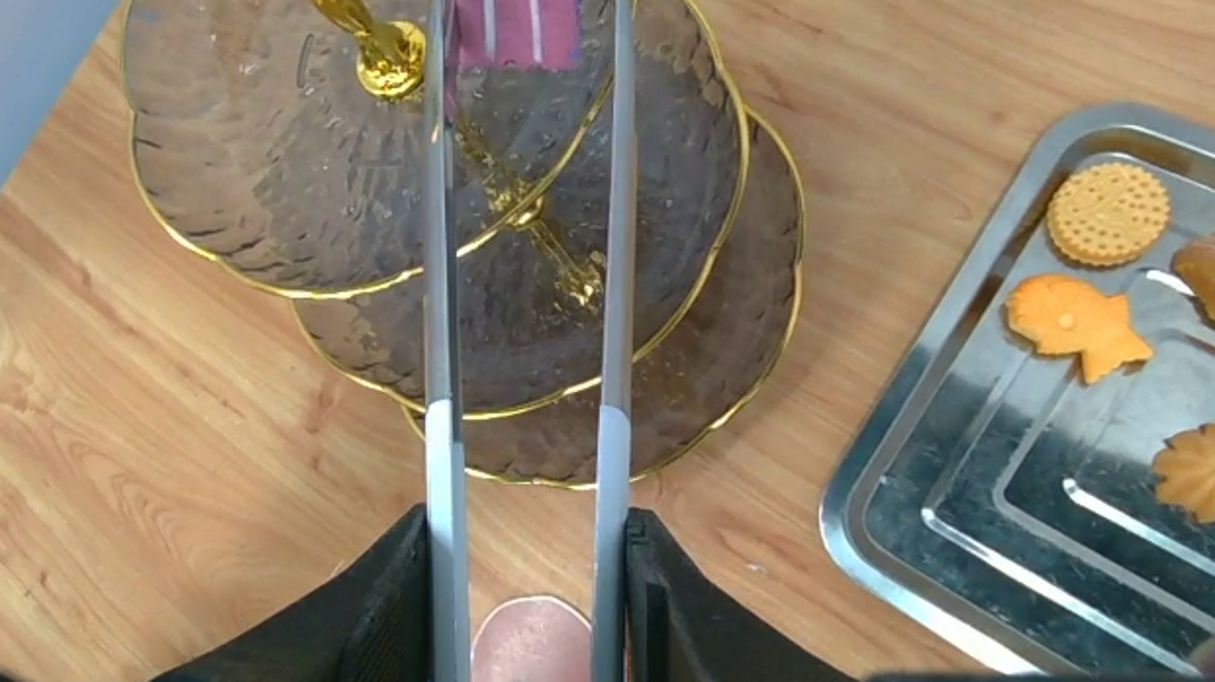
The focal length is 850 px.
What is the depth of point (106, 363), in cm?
54.8
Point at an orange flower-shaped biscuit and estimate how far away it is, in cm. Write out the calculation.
Location: (1210, 469)
Opposite edges: (1213, 424), (1213, 522)
Apparent size = 522 - 424 = 98 px
Physical size ~ 4.2 cm
Depth = focal length * physical size / apparent size = 850 * 4.2 / 98 = 36.4 cm
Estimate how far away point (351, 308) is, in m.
0.341
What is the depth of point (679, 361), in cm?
43.2
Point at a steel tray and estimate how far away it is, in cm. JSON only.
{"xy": [996, 524], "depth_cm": 38.8}
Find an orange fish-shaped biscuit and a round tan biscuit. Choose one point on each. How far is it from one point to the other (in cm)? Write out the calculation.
Orange fish-shaped biscuit: pixel (1065, 314), depth ~ 37.8 cm
Round tan biscuit: pixel (1112, 206), depth ~ 38.4 cm
Gap across the image ~ 5.6 cm
Depth gap = 38.4 - 37.8 = 0.6 cm
Straight-line distance = sqrt(gap across the image**2 + depth gap**2) = sqrt(5.6**2 + 0.6**2) = 5.6 cm
